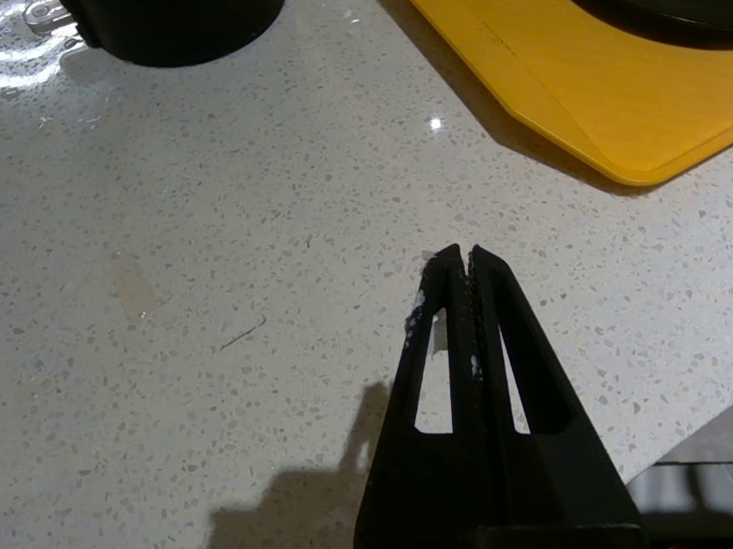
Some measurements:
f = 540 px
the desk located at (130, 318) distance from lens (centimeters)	29.0
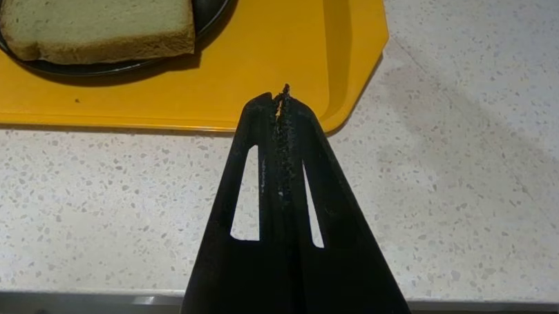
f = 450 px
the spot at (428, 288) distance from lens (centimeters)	27.0
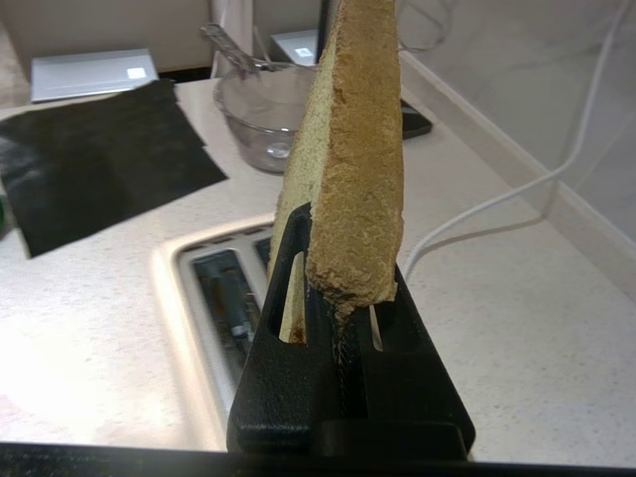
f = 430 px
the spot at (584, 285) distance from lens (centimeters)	51.6
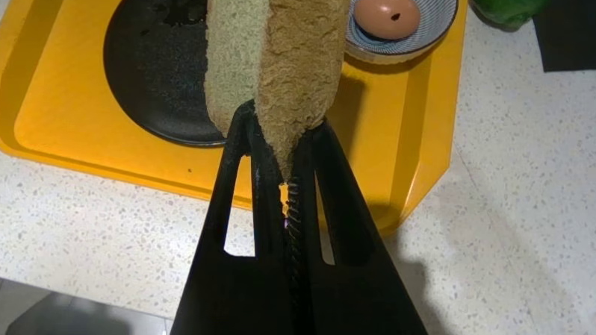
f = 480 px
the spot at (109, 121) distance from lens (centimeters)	44.0
